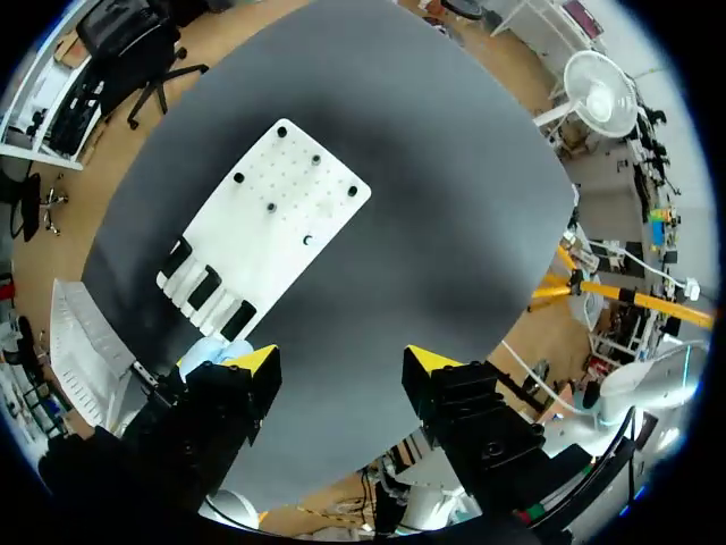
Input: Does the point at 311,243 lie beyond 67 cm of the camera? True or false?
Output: False.
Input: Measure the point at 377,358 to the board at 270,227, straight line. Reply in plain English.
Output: The board at 270,227 lies at a distance from the point at 377,358 of about 22.7 cm.
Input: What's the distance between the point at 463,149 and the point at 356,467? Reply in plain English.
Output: Measured in 3D, the distance from the point at 463,149 to the point at 356,467 is 59.1 cm.
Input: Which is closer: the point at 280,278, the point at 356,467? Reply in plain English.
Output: Comparing the point at 280,278 and the point at 356,467, the smaller distance from the camera belongs to the point at 280,278.
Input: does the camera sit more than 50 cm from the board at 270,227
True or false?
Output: False.
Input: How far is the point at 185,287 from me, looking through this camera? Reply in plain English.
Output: The depth of the point at 185,287 is 27.6 cm.
